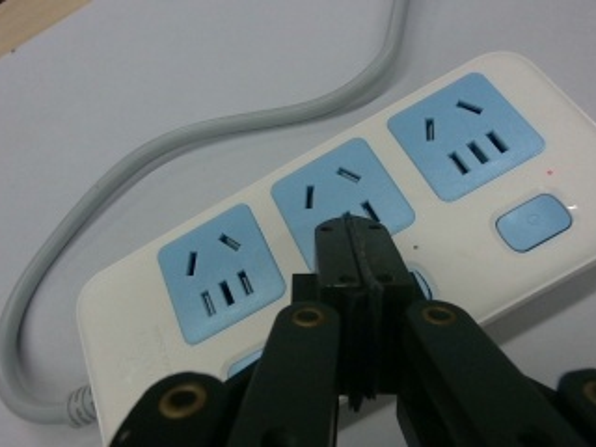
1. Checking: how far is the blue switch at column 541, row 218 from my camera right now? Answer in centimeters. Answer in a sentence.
From where the picture was taken, the blue switch at column 541, row 218 is about 10.8cm away.
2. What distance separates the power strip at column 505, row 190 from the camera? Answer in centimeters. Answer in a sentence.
The power strip at column 505, row 190 has a depth from the camera of 11.2cm.
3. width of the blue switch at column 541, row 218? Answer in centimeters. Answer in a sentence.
Edge to edge, the blue switch at column 541, row 218 spans 1.1cm.
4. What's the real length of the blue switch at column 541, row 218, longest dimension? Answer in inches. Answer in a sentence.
Based on the photo, the length of the blue switch at column 541, row 218 is estimated at 0.7in.
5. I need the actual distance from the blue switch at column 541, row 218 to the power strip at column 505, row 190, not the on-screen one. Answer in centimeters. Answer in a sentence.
Taking depth into account, the blue switch at column 541, row 218 and the power strip at column 505, row 190 are 1.2cm apart.
